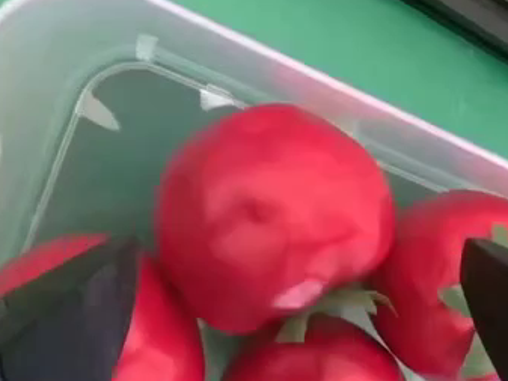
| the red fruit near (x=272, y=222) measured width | 63 mm. |
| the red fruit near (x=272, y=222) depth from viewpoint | 118 mm. |
